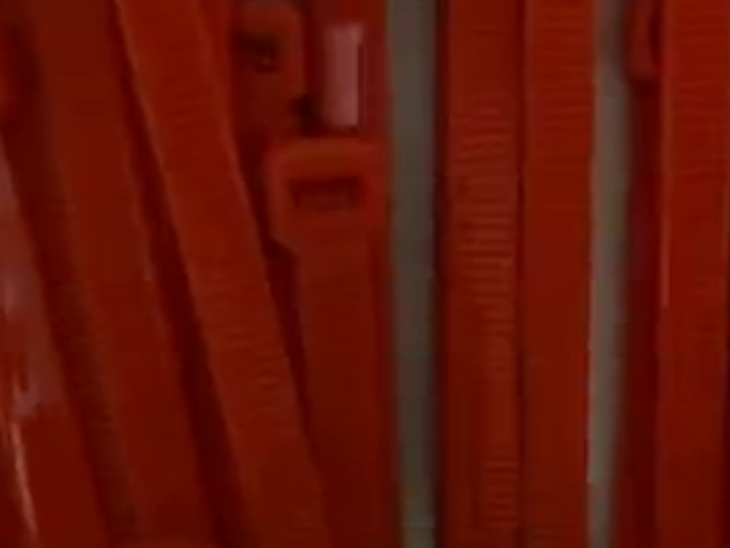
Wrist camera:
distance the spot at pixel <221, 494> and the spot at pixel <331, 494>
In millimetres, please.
The distance is about 9 mm.
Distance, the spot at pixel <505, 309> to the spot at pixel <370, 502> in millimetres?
~20 mm
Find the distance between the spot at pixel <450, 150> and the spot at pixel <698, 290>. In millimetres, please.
24 mm
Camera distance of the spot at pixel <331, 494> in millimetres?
The camera is 94 mm from the spot at pixel <331, 494>.
